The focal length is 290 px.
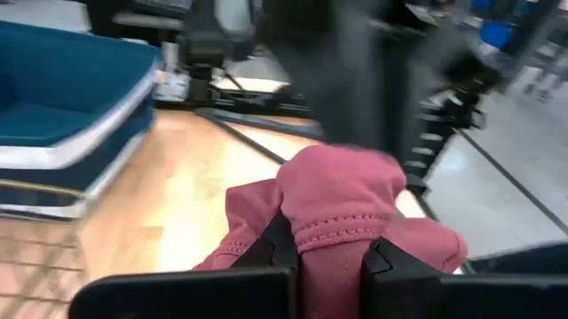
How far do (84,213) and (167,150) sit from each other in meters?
0.157

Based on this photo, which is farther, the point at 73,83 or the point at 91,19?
the point at 91,19

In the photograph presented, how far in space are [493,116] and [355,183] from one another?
11.907ft

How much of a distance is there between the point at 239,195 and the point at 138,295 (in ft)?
0.241

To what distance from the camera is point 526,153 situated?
242.3 centimetres

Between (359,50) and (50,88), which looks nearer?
(359,50)

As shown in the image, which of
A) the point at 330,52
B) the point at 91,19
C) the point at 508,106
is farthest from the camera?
the point at 508,106

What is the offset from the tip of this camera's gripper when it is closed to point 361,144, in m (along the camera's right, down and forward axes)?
(0.015, -0.025, -0.014)

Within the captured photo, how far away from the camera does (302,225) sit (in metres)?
0.075

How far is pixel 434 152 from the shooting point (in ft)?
2.337

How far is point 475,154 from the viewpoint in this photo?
2.303 metres

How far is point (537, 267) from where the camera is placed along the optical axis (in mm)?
688

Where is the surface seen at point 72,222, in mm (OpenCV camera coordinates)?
(-252, 71, 335)

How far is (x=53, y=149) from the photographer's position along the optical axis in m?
0.254

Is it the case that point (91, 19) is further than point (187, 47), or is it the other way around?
point (91, 19)

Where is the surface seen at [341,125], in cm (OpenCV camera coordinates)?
(1.9, -1.3, 10.1)

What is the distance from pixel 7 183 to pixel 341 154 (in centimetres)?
26.4

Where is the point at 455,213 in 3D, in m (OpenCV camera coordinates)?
(1.019, 0.309, 1.717)

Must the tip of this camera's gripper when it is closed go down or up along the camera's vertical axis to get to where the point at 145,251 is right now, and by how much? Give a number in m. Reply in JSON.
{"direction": "down", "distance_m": 0.081}

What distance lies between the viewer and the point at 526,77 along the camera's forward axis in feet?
12.100

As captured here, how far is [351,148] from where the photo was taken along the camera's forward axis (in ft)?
0.311

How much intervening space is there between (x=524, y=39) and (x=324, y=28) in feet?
2.133

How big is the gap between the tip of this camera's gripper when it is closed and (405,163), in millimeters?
40

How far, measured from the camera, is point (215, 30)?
19.33 inches

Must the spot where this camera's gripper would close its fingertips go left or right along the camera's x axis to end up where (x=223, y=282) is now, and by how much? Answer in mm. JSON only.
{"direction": "left", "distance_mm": 18}

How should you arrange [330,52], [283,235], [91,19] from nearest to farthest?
1. [283,235]
2. [330,52]
3. [91,19]

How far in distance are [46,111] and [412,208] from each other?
628mm
